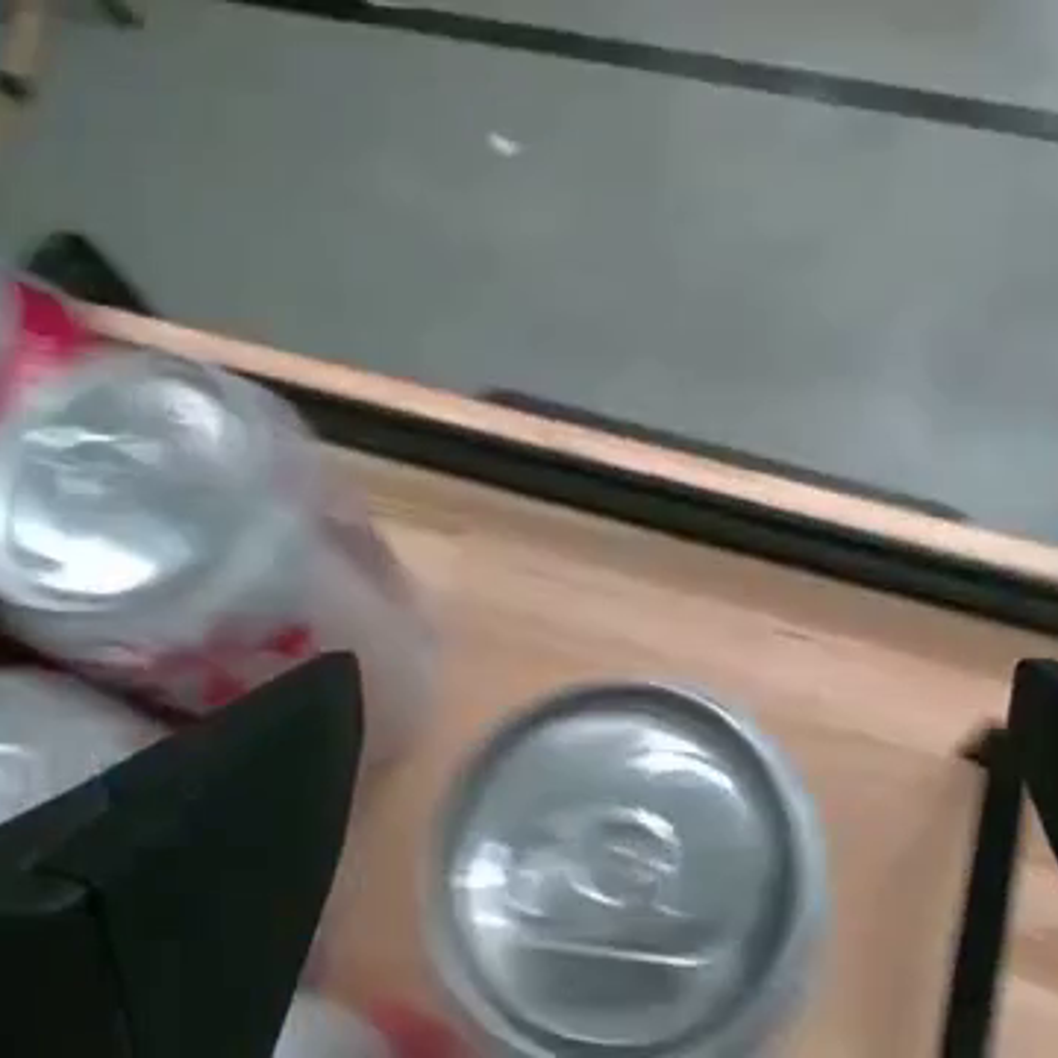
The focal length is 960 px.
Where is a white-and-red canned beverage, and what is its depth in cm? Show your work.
Location: (168, 548)
Edge pixels: (149, 698), (271, 395)
Size in the image = sqrt((271 - 149)**2 + (698 - 395)**2) = 327 px
True size ~ 6.0 cm
Depth = focal length * true size / size in the image = 960 * 6.0 / 327 = 17.6 cm
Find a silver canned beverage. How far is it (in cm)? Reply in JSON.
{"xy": [624, 883], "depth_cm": 13.7}
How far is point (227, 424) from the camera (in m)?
0.173
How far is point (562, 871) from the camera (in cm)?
13.9
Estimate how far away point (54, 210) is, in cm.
173.4
